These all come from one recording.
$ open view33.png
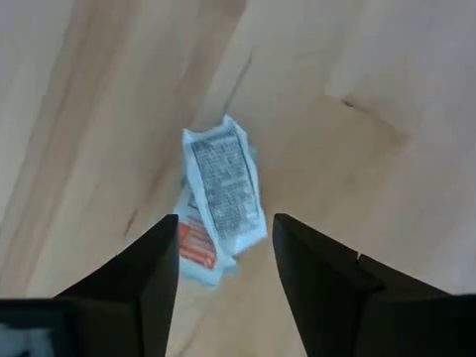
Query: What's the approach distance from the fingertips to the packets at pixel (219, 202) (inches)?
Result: 1.1 inches forward.
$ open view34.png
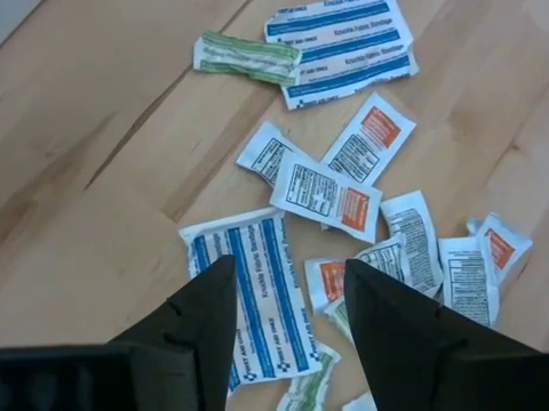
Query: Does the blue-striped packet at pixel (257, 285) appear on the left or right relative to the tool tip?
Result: Left!
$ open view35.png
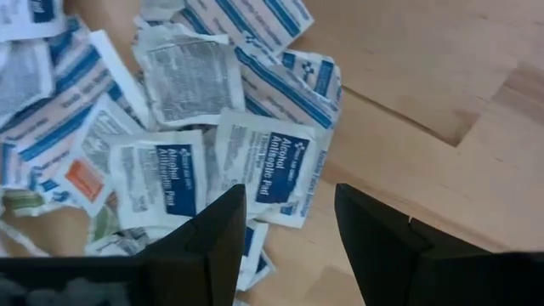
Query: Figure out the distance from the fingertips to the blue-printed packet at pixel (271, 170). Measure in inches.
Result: About 1.3 inches.
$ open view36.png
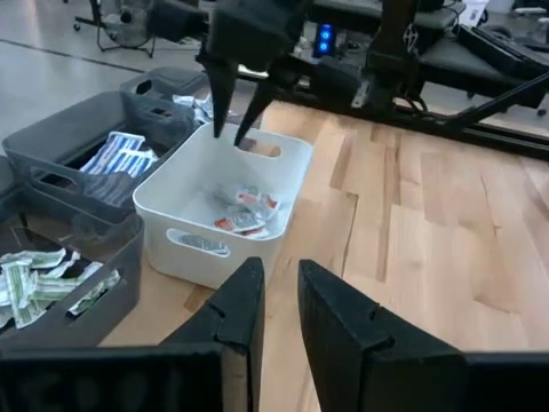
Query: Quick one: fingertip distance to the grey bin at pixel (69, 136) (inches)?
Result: Approximately 15.0 inches.
